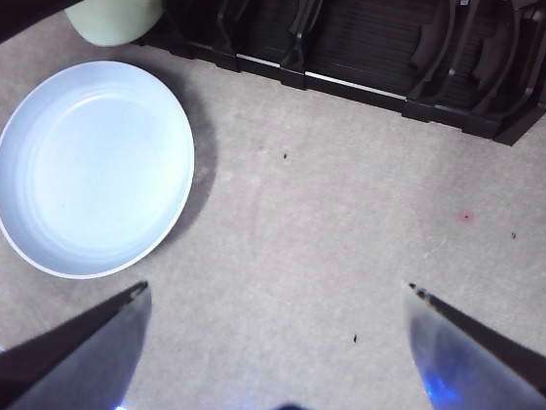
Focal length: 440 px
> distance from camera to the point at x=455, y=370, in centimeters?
10.2 centimeters
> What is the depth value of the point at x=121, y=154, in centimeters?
42.3 centimeters
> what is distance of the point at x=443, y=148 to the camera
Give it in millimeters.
364 millimeters
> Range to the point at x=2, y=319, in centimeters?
42.2 centimeters
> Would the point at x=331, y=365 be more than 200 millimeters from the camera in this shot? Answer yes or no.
yes
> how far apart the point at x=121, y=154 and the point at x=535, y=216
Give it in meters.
0.364 meters
